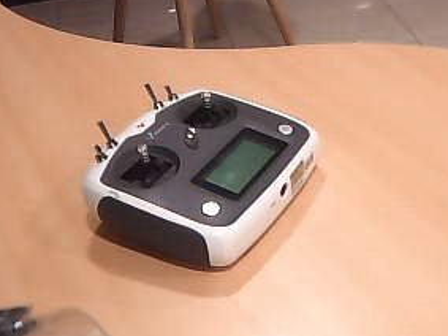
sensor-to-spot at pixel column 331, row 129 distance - 70.7cm
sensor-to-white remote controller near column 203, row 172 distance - 58.9cm
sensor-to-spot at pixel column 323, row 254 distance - 56.0cm
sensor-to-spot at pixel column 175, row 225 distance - 55.0cm
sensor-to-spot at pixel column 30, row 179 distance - 70.4cm
